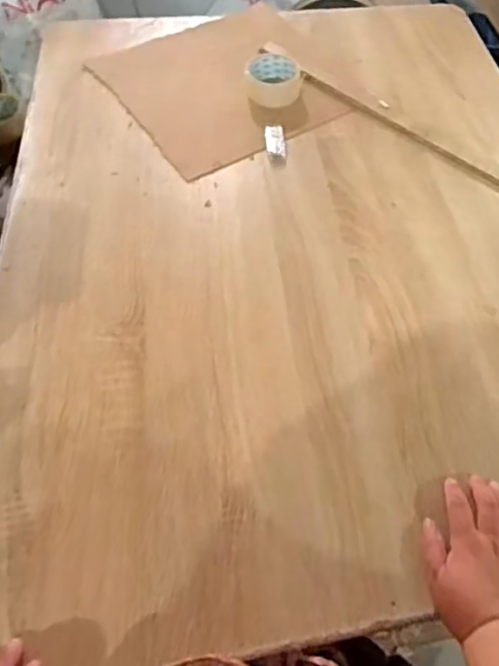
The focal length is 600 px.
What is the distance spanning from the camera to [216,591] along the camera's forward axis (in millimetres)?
594

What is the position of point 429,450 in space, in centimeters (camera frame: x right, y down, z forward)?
(19.1, 12.0, 64.1)

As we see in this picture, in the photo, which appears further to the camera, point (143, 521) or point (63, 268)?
point (63, 268)

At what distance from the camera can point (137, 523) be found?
630 mm

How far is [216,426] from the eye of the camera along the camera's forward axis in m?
0.672

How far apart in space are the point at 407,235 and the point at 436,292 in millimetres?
95

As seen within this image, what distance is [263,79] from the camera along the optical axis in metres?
0.927

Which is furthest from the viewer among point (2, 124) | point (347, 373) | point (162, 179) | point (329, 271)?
point (2, 124)

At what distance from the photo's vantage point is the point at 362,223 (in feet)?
2.586

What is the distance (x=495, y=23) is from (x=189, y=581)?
83.59 inches

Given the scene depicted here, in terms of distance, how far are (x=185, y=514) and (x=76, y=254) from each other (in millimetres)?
359

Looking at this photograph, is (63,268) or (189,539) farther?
(63,268)

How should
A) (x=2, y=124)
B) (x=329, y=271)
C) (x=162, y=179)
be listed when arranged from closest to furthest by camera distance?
(x=329, y=271)
(x=162, y=179)
(x=2, y=124)

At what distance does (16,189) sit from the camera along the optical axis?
859mm

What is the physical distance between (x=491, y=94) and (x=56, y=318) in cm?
73.4

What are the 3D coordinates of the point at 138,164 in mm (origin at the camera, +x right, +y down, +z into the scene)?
(-160, -249, 869)

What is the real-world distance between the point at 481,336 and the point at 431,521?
0.221m

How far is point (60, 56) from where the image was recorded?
1009 mm

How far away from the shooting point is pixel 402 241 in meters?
0.768

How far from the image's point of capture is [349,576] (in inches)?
23.26

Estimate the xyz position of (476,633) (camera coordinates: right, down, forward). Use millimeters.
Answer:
(189, 240, 521)

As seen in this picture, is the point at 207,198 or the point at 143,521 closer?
the point at 143,521

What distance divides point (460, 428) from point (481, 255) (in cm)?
24.1
